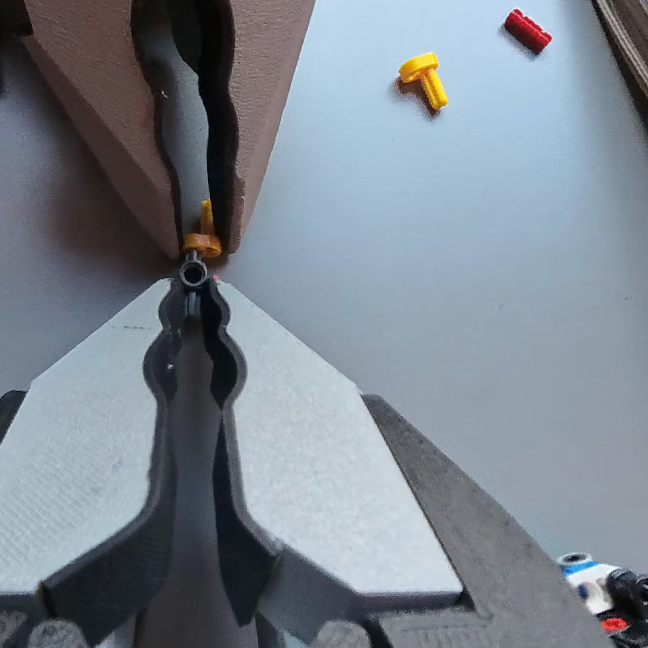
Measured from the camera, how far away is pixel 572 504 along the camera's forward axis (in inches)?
6.41

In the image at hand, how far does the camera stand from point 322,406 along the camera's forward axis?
95 mm

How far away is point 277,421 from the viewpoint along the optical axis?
9.0 centimetres

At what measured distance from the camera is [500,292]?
174mm

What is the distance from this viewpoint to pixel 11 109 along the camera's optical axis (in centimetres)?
14.9

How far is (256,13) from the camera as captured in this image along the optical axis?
12.1 cm

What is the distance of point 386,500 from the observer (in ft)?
0.260

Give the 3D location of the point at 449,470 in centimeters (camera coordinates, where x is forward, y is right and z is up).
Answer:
(8.7, 1.7, -2.2)

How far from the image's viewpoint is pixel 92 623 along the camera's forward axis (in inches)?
2.46

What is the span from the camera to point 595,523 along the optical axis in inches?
6.42
